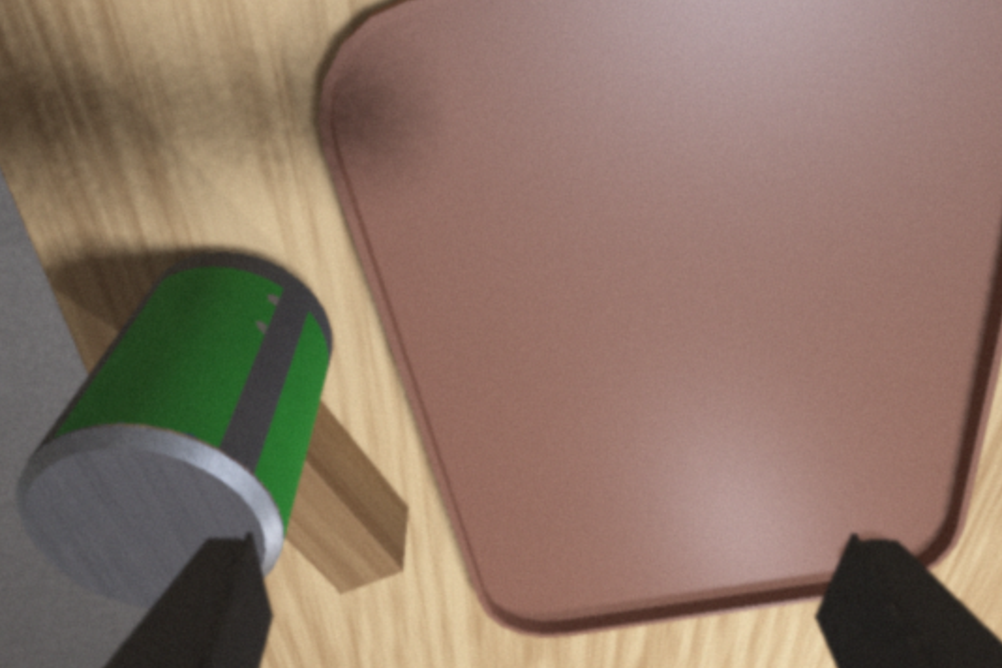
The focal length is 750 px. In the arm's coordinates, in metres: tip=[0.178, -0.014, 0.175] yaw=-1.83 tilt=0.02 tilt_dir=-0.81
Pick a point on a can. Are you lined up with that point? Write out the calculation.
Can: pixel (182, 428)
Spot straight below the gripper: (496, 133)
Error right in the picture ≈ -0.086 m
Error up in the picture ≈ -0.047 m
Picture right, in the arm's axes = (cos(yaw), sin(yaw)) = (cos(-1.83), sin(-1.83)) = (-0.256, -0.967)
Picture up, in the arm's axes = (-sin(yaw), cos(yaw)) = (0.967, -0.256)
Move = error right × picture right + error up × picture up = -0.086 × (-0.256, -0.967) + (-0.047) × (0.967, -0.256) = (-0.023, 0.095) m
Target = tip + move = (0.178, -0.014) + (-0.023, 0.095) = (0.155, 0.081) m
Distance to move = √((-0.023)² + 0.095²) = 0.098 m
Lined up (within 0.02 m)? 0.098 ≥ 0.02, so no
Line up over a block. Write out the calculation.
Block: pixel (346, 511)
Spot straight below the gripper: (496, 133)
Error right in the picture ≈ -0.059 m
Error up in the picture ≈ -0.143 m
Picture right, in the arm's axes = (cos(yaw), sin(yaw)) = (cos(-1.83), sin(-1.83)) = (-0.256, -0.967)
Picture up, in the arm's axes = (-sin(yaw), cos(yaw)) = (0.967, -0.256)
Move = error right × picture right + error up × picture up = -0.059 × (-0.256, -0.967) + (-0.143) × (0.967, -0.256) = (-0.123, 0.094) m
Target = tip + move = (0.178, -0.014) + (-0.123, 0.094) = (0.055, 0.080) m
Distance to move = √((-0.123)² + 0.094²) = 0.155 m
Lined up before moving (within 0.02 m)? 0.155 ≥ 0.02, so no
